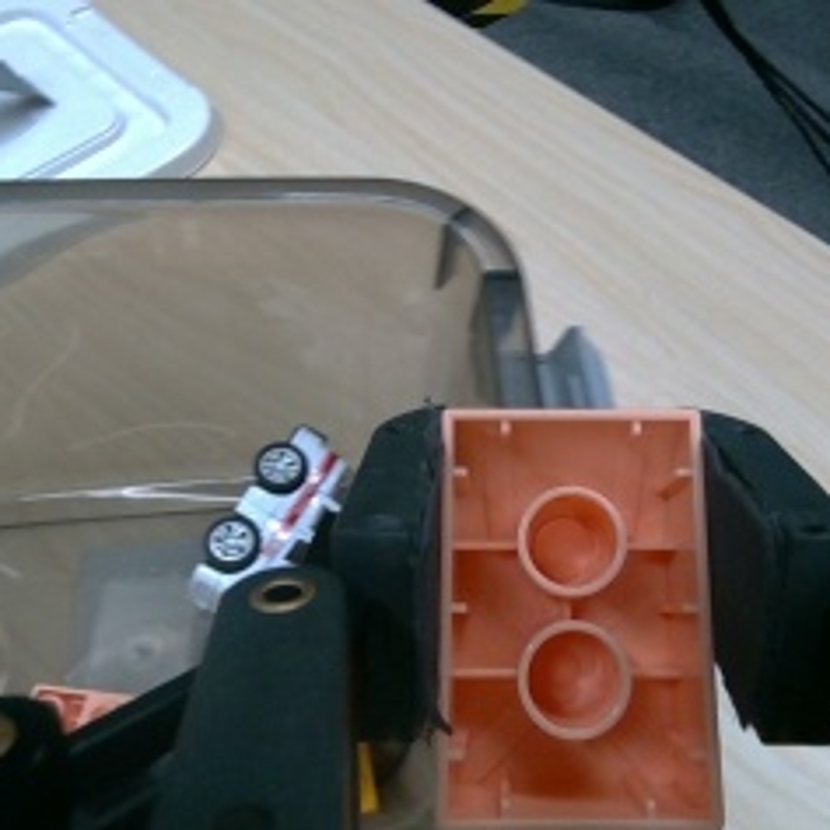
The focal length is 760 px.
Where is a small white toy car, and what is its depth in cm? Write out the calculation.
Pixel: (257, 537)
Opposite edges: (194, 601), (326, 447)
Size in pixels = √((326 - 194)² + (601 - 447)²) = 203 px
Actual size ≈ 6.1 cm
Depth = focal length × actual size / size in pixels = 760 × 6.1 / 203 = 22.8 cm
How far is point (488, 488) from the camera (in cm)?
9.2
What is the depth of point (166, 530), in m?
0.274
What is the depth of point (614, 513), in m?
0.086
